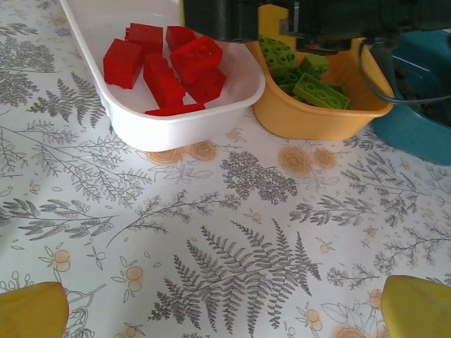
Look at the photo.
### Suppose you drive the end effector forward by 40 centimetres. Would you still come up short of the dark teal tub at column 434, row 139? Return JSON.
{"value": false}

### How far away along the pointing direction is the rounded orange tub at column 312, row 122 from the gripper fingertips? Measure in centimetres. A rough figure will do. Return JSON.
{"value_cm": 26}

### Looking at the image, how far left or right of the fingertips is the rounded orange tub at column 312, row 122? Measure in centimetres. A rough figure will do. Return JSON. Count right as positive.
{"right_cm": 10}

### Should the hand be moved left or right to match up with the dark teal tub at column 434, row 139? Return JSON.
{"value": "right"}

